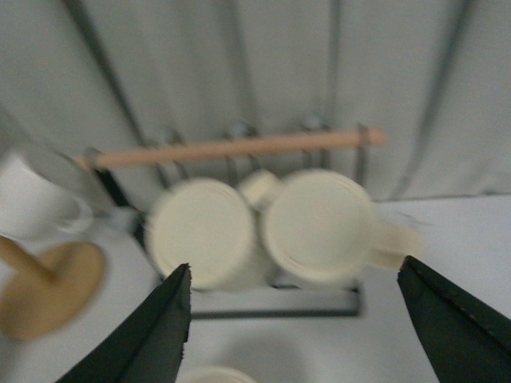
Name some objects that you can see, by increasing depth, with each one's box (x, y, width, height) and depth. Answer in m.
- white mug: [240, 169, 182, 121]; 0.195 m
- white mug: [145, 178, 131, 113]; 0.209 m
- white mug: [0, 150, 93, 89]; 0.279 m
- gray curtain: [0, 0, 511, 200]; 0.287 m
- wooden mug tree: [0, 236, 104, 104]; 0.390 m

